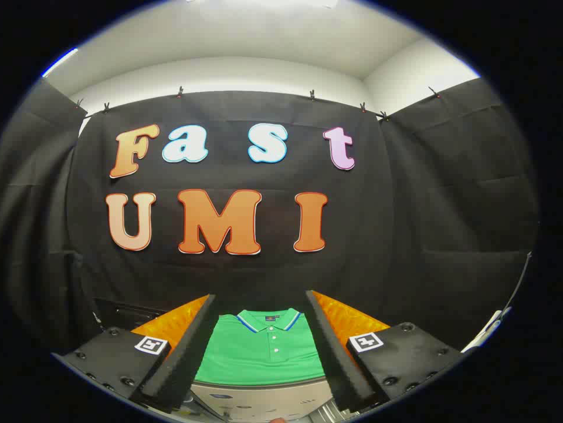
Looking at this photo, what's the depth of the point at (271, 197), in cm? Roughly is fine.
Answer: ~77 cm
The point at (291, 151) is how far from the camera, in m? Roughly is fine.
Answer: ~0.85 m
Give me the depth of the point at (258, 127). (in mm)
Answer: ~813 mm
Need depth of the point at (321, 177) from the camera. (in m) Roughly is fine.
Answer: ~0.87 m
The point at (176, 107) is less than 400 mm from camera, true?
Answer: No
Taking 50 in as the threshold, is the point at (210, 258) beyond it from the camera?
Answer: No
